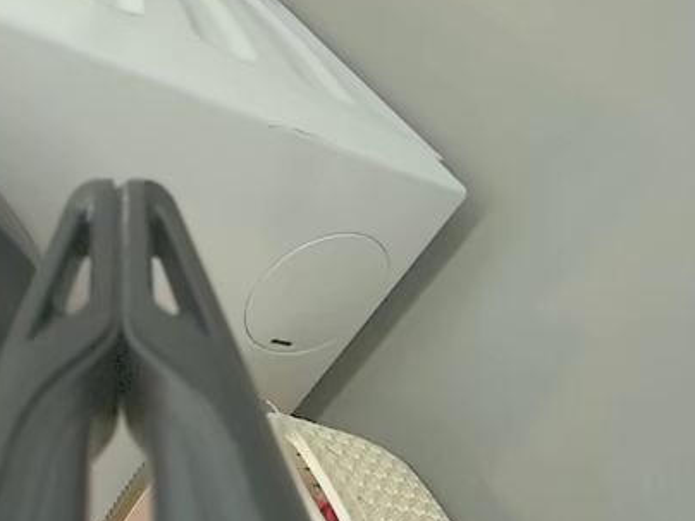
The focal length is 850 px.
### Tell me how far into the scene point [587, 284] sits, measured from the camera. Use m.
0.572 m

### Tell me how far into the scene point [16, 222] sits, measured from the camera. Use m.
0.397 m

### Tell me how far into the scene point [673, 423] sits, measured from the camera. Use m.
0.508 m

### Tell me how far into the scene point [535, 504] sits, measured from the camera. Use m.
0.549 m

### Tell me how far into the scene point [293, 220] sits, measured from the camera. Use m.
0.491 m

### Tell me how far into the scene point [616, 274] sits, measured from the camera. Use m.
0.559 m

